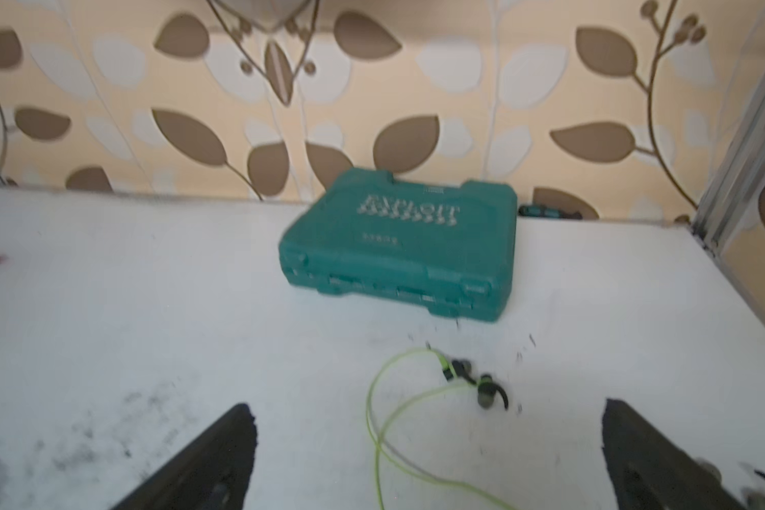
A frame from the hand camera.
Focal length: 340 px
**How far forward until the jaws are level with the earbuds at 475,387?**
About 14.0 centimeters.

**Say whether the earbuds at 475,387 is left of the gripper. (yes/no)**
No.

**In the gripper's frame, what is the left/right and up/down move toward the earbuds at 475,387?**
Right 4.3 centimeters and down 15.2 centimeters.

